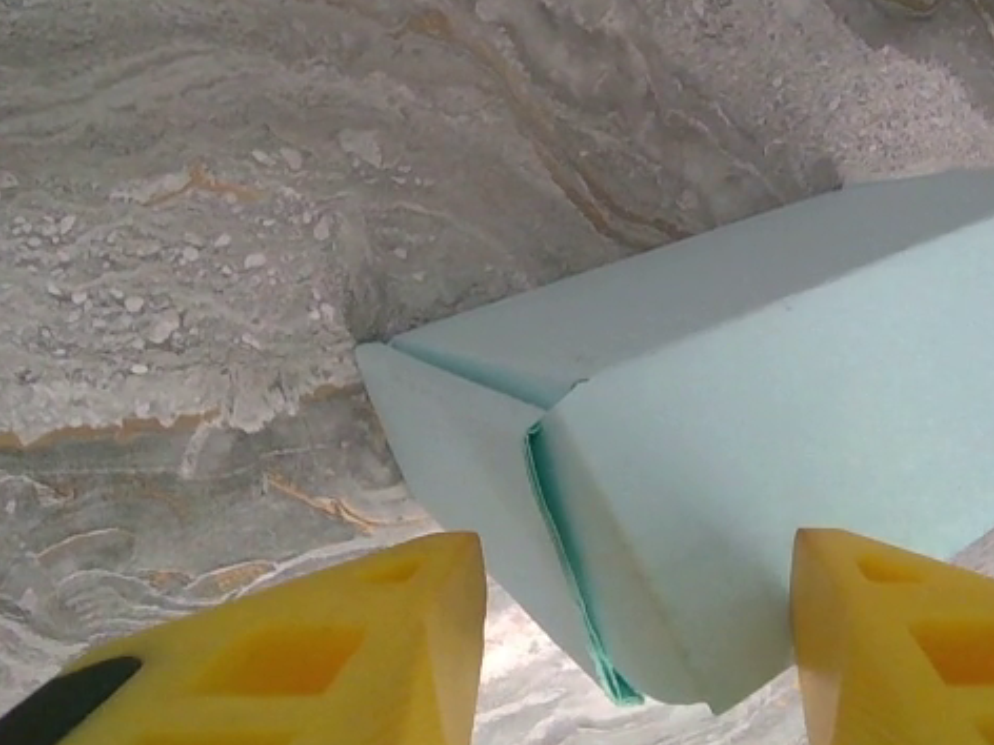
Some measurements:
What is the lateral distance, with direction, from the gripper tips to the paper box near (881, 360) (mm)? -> 36 mm to the right, approximately.
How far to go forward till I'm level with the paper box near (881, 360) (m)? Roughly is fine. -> That'd be 0.04 m.
